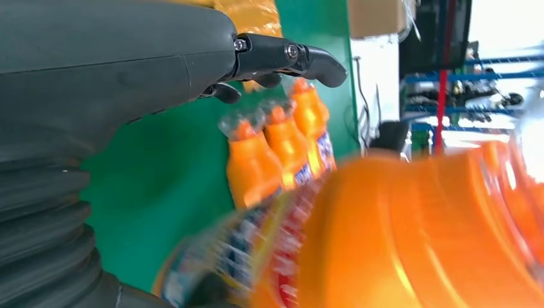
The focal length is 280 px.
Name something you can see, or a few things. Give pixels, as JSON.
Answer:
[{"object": "lifted bottle", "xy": [410, 237]}]

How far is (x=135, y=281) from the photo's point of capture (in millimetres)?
284

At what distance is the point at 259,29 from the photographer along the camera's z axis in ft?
1.251

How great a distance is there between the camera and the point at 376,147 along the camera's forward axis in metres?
0.846
